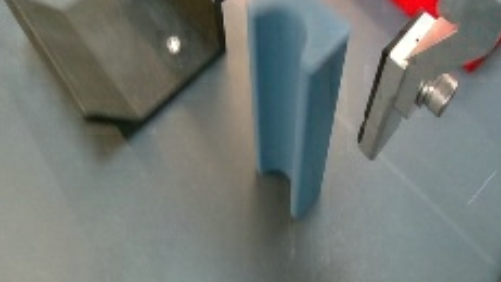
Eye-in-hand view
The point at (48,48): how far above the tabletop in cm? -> Its height is 3.4cm.
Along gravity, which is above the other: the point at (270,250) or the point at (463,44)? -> It's the point at (463,44).
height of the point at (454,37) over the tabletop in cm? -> Its height is 12.9cm.
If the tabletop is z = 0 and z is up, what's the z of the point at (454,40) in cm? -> It's 12.9cm up.
